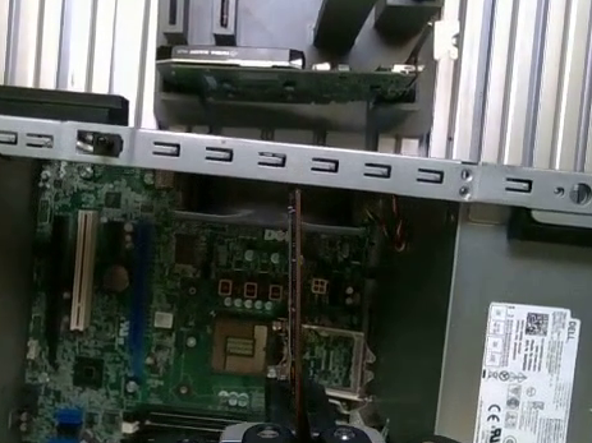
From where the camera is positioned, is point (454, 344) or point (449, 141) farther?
point (449, 141)

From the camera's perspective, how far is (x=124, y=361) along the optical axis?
14.26 inches

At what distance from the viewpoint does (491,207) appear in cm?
23.3

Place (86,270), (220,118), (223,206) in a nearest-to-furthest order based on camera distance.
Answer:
(223,206)
(86,270)
(220,118)

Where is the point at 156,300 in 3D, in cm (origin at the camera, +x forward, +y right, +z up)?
(36.3, -10.3, -5.8)

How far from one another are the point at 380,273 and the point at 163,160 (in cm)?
21.1

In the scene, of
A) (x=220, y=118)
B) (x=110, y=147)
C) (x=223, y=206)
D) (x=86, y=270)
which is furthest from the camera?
(x=220, y=118)

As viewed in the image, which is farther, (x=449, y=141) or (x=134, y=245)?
(x=449, y=141)

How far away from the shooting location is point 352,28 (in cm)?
34.2

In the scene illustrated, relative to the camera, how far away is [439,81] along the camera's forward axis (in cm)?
38.9

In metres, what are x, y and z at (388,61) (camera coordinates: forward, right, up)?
(0.378, 0.066, 0.116)

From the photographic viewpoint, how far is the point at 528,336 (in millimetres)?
235

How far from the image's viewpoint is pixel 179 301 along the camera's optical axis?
1.195ft

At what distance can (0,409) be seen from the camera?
0.33 m

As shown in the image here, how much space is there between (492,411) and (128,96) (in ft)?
1.02

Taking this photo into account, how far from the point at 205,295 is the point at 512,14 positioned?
30.9 centimetres

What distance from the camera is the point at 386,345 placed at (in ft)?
1.08

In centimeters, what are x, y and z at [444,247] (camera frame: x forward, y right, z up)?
(24.5, 7.0, -1.2)

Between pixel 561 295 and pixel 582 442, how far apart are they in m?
0.07

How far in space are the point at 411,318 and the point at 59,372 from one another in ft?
0.84

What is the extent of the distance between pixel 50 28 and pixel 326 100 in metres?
0.21

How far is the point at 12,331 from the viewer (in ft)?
1.11
